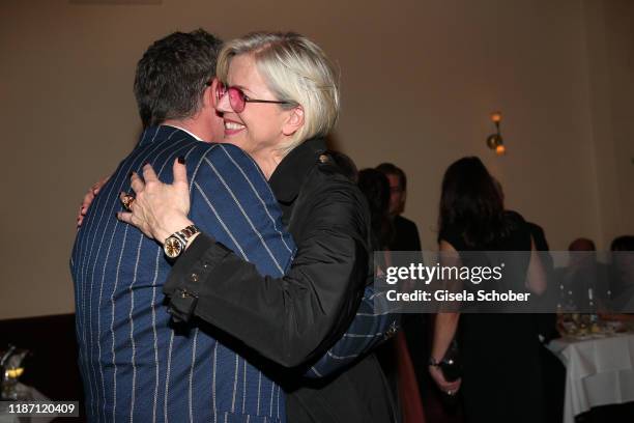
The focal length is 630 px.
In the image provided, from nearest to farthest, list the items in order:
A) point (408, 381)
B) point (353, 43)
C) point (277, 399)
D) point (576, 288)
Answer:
1. point (277, 399)
2. point (408, 381)
3. point (576, 288)
4. point (353, 43)

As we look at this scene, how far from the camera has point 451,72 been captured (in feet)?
22.5

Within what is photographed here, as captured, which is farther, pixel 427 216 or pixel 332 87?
pixel 427 216

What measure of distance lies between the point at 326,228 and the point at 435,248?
5447mm

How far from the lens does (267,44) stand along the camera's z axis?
1.50 meters

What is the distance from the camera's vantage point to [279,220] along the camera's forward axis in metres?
1.31

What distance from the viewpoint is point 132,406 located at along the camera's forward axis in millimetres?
1260

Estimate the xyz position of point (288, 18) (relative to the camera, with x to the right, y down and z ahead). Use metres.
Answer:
(-0.28, -1.91, 6.24)

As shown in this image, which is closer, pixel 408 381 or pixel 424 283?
pixel 408 381

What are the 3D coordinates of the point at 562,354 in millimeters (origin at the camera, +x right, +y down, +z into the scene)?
(1643, 955, 4227)

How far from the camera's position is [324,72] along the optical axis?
154 cm

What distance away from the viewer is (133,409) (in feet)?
4.13

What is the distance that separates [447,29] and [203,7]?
2662 millimetres

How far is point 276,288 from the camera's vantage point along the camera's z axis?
1159 millimetres

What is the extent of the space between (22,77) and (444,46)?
423 cm

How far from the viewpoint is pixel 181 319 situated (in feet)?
3.76

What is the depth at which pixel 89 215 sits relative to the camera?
4.72 feet

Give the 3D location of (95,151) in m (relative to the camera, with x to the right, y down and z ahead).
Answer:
(-1.97, -0.53, 5.61)

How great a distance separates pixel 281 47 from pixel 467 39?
19.5ft

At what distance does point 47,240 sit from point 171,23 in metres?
2.24

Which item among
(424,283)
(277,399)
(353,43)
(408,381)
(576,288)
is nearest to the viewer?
(277,399)

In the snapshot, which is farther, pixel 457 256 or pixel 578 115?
pixel 578 115

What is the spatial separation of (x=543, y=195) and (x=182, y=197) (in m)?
6.75
